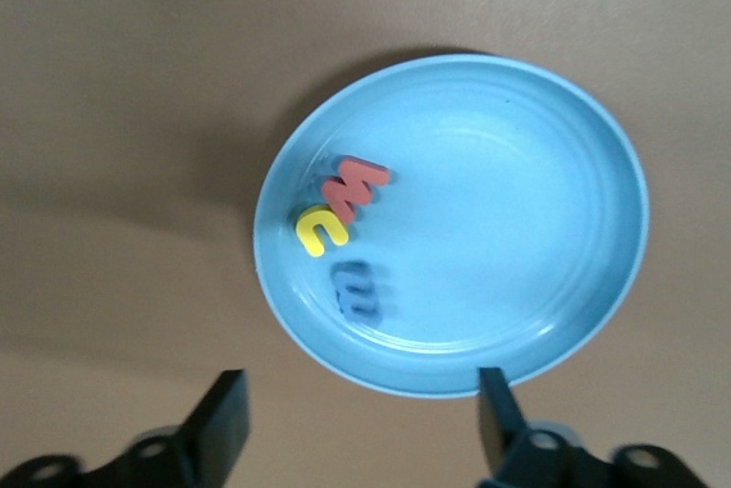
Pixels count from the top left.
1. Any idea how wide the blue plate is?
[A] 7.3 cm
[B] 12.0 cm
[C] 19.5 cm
C
